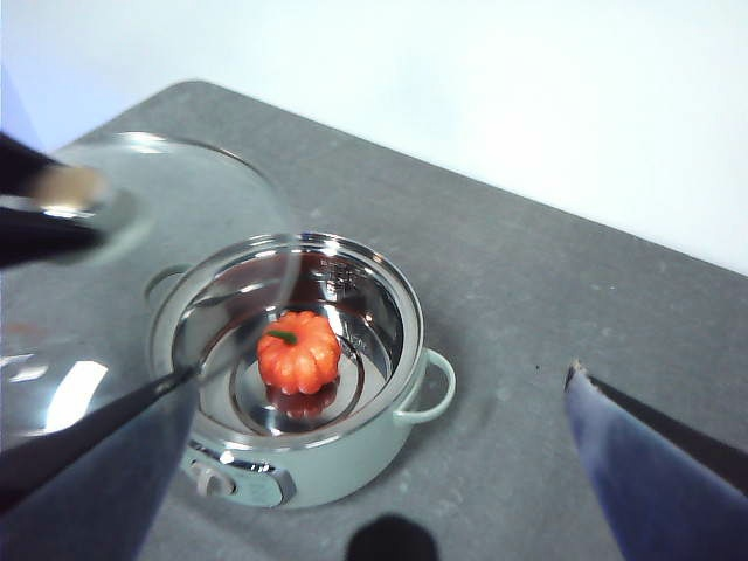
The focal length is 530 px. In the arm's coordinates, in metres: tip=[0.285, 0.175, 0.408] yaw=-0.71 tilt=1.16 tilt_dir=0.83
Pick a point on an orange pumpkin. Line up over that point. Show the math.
Orange pumpkin: pixel (299, 351)
Going straight down, the gripper lands: below the image
Error right in the image ≈ -0.053 m
Error up in the image ≈ 0.220 m
Image right, in the arm's axes = (cos(yaw), sin(yaw)) = (cos(-0.71), sin(-0.71)) = (0.758, -0.652)
Image up, in the arm's axes = (-sin(yaw), cos(yaw)) = (0.652, 0.758)
Move = error right × image right + error up × image up = -0.053 × (0.758, -0.652) + 0.220 × (0.652, 0.758) = (0.103, 0.201) m
Target = tip + move = (0.285, 0.175) + (0.103, 0.201) = (0.388, 0.376) m
Length of the move = √(0.103² + 0.201²) = 0.226 m
Lined up before moving (within 0.02 m)? 0.226 ≥ 0.02, so no
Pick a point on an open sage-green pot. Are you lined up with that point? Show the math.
Open sage-green pot: pixel (351, 468)
Going straight down, the gripper lands: below the image
Error right in the image ≈ 0.000 m
Error up in the image ≈ 0.124 m
Image right, in the arm's axes = (cos(yaw), sin(yaw)) = (cos(-0.71), sin(-0.71)) = (0.758, -0.652)
Image up, in the arm's axes = (-sin(yaw), cos(yaw)) = (0.652, 0.758)
Move = error right × image right + error up × image up = 0.000 × (0.758, -0.652) + 0.124 × (0.652, 0.758) = (0.081, 0.094) m
Target = tip + move = (0.285, 0.175) + (0.081, 0.094) = (0.366, 0.269) m
Length of the move = √(0.081² + 0.094²) = 0.124 m
Lined up (within 0.02 m)? 0.124 ≥ 0.02, so no
